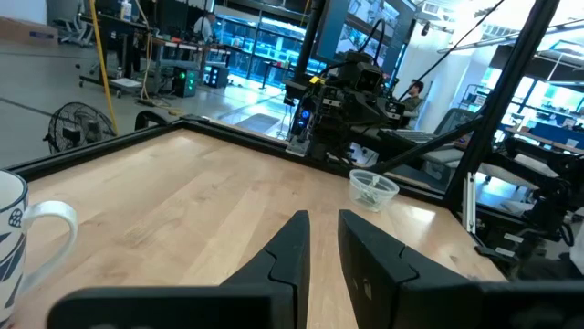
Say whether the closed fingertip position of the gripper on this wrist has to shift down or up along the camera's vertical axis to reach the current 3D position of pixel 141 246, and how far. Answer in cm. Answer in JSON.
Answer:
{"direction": "down", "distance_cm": 7.0}

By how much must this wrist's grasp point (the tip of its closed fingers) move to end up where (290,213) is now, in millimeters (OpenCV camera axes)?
(-16, 58, 389)

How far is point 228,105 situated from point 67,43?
10.933 ft

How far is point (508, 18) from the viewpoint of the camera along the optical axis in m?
4.008

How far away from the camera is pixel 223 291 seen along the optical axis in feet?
0.115

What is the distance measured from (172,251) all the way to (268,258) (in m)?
0.309

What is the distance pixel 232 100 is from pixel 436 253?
4.729m

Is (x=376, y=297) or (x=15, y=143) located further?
(x=15, y=143)

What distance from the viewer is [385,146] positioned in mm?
1076

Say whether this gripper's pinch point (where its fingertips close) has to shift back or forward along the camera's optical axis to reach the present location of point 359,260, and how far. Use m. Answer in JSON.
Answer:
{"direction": "back", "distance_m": 0.029}

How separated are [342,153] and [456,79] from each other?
436.7 cm

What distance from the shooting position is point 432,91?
450.2 cm

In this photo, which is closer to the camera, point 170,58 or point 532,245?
point 532,245

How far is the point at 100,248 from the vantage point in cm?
31.5

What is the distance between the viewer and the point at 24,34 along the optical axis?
429.7 cm

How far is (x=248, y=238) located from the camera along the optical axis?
399mm

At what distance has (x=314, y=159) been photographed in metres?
0.782

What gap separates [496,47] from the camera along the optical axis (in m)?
4.137

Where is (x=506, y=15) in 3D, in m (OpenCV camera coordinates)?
(2.917, -2.077, 4.009)

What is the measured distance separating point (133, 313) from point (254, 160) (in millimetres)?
668

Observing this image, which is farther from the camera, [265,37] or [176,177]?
[265,37]

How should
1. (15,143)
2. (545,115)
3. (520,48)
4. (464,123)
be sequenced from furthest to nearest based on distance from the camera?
(545,115) → (15,143) → (464,123) → (520,48)

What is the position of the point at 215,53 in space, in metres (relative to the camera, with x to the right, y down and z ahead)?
(-1.249, -1.811, 4.681)

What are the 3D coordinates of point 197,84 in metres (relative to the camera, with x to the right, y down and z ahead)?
(-1.557, -1.333, 4.738)

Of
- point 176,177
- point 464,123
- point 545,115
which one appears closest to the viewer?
point 176,177

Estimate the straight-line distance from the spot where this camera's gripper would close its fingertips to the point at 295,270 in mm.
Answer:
47

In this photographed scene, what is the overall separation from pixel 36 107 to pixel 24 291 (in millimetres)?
3378
